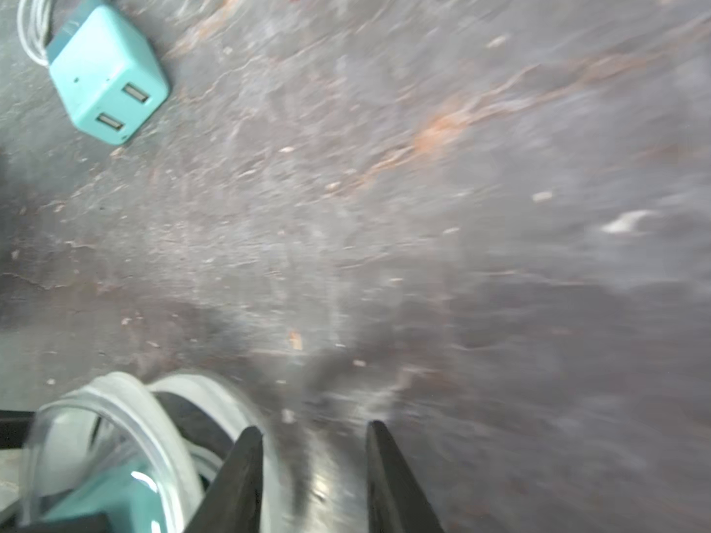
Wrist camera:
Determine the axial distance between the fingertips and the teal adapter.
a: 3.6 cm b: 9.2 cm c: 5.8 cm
b: 9.2 cm
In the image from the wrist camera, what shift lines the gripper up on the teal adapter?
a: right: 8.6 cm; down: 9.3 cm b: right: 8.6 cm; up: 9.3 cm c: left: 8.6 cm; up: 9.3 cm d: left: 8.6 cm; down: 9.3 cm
c: left: 8.6 cm; up: 9.3 cm
